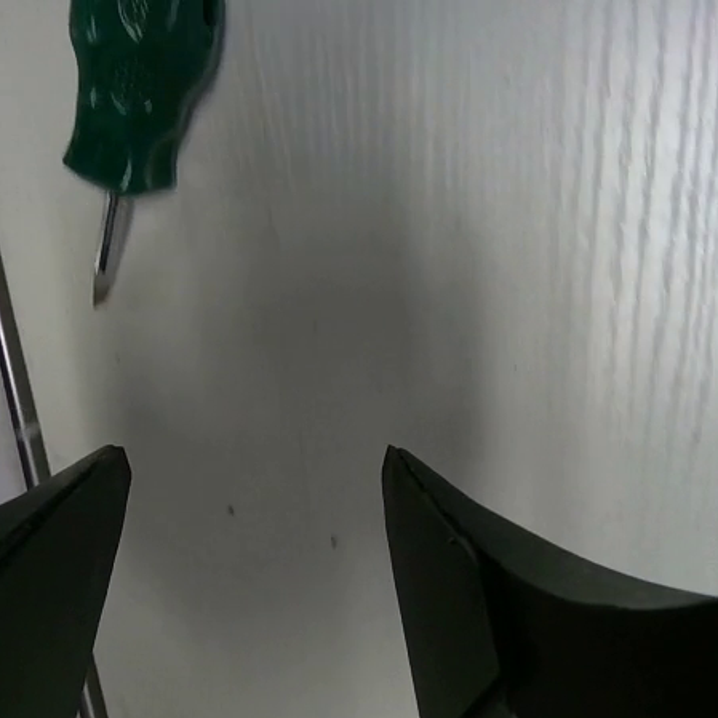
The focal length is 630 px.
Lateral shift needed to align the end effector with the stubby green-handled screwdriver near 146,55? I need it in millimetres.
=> 25 left
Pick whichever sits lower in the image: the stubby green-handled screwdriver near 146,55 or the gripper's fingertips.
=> the gripper's fingertips
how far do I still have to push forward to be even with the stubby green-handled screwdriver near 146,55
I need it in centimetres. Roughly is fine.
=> 7
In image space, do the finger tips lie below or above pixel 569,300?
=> below
